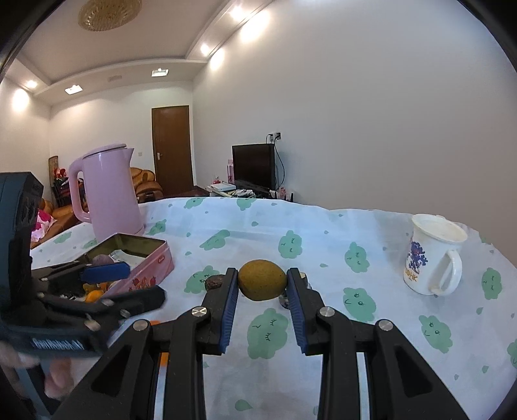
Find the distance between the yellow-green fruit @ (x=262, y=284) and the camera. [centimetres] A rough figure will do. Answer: Maybe 11 centimetres.
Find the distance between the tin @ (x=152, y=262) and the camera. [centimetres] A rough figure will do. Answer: Maybe 25 centimetres.
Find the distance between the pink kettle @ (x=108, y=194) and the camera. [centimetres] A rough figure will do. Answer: Maybe 34 centimetres.
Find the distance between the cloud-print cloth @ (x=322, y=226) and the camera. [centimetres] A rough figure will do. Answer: Maybe 36 centimetres.
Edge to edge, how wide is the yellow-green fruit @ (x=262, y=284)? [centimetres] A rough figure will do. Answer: I'd put it at 3 centimetres.
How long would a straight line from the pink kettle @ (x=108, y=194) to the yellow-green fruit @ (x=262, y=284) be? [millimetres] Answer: My estimate is 416 millimetres.
